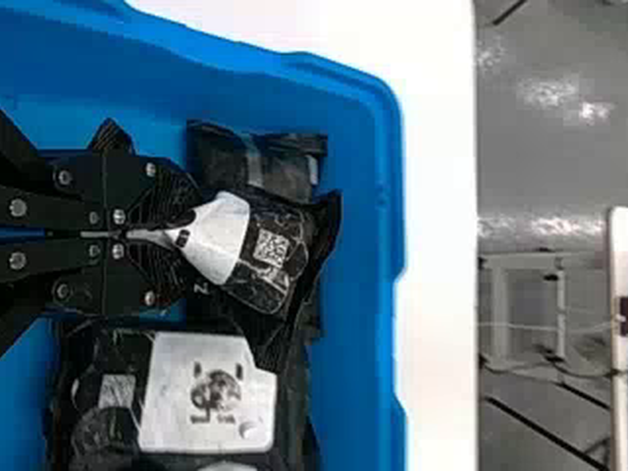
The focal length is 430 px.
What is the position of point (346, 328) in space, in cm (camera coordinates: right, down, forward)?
(2.1, 6.1, 27.7)

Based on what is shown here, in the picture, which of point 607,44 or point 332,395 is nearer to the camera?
point 332,395

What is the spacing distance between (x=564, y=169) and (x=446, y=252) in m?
2.17

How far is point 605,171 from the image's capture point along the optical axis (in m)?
2.47

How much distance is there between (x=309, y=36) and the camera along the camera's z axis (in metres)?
0.32

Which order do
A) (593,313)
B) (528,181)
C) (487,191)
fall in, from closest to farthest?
(487,191), (528,181), (593,313)

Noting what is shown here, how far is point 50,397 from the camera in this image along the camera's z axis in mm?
203

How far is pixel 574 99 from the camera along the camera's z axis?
7.318ft

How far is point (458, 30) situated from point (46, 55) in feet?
1.20

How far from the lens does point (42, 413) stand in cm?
22.0

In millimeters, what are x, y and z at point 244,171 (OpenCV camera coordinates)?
(-41, -38, 252)

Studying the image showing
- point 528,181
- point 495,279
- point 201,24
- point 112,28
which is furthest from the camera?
point 528,181

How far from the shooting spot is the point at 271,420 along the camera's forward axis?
0.22 metres

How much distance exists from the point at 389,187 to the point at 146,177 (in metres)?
0.15

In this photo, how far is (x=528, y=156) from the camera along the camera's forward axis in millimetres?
1960

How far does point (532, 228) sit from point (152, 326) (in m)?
2.09

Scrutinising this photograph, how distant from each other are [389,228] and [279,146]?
88 mm

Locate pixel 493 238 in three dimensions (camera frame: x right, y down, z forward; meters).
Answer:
(0.779, 0.012, 1.798)

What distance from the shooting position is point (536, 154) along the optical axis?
199.9 cm

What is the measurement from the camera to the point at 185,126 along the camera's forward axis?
0.858 feet

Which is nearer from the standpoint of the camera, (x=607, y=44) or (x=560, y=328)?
(x=560, y=328)

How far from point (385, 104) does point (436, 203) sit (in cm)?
16.2

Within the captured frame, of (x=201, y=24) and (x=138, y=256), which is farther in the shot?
(x=201, y=24)
